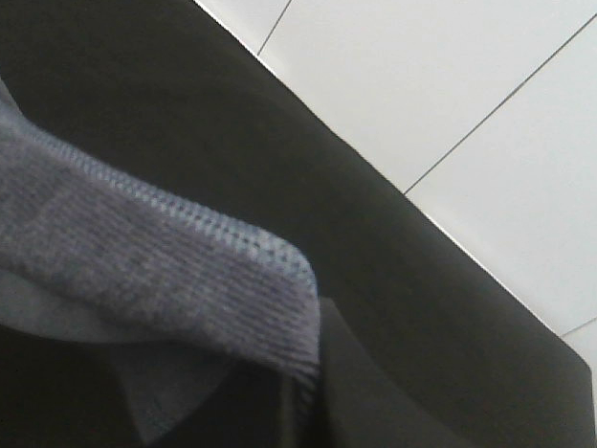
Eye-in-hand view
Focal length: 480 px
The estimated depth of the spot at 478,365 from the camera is 68.0 cm.
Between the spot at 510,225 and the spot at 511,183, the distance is 7.7 cm.
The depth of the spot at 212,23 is 85.3 cm.
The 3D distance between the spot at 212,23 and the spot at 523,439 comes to 81.0 cm.
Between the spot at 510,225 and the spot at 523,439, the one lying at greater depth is the spot at 510,225.
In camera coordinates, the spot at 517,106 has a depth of 72.2 cm.
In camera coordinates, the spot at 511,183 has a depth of 78.0 cm.
